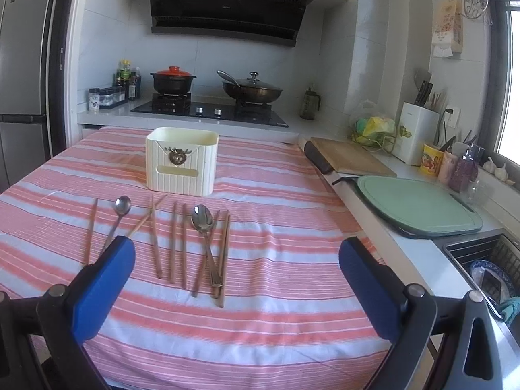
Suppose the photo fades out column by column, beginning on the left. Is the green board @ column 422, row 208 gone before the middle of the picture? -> no
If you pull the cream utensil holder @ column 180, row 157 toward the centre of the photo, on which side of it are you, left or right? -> right
